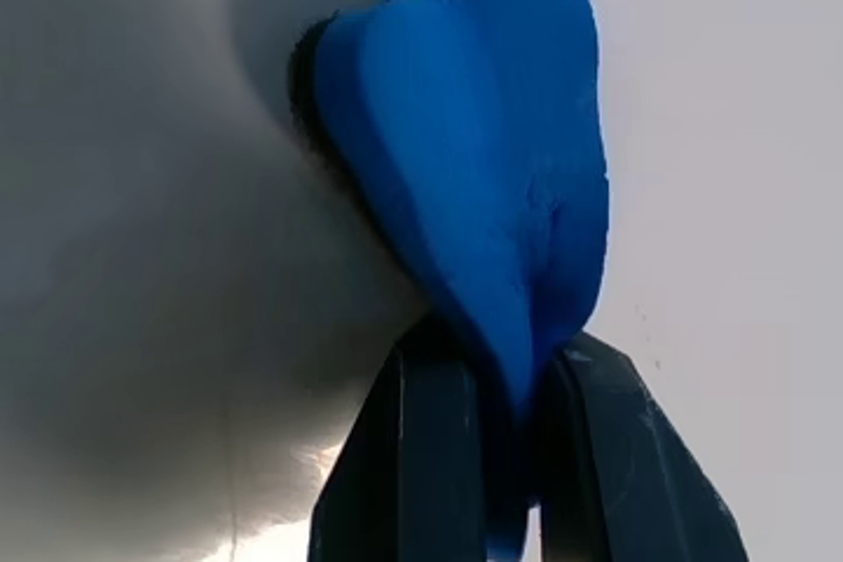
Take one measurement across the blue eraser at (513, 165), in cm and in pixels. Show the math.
Physical span ≈ 2.9 cm
Opposite edges: (387, 243), (599, 114)
Span in pixels = √((599 - 387)² + (243 - 114)²) = 248 px
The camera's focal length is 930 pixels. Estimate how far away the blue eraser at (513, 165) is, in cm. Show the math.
Depth = focal length × physical span / span in pixels = 930 × 2.9 / 248 = 10.9 cm
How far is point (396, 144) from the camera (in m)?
0.10
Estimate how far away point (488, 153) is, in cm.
10.4
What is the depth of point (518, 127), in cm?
10.5
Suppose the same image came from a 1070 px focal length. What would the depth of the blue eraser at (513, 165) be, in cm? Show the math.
Depth = focal length × physical span / span in pixels = 1070 × 2.9 / 248 = 12.5 cm
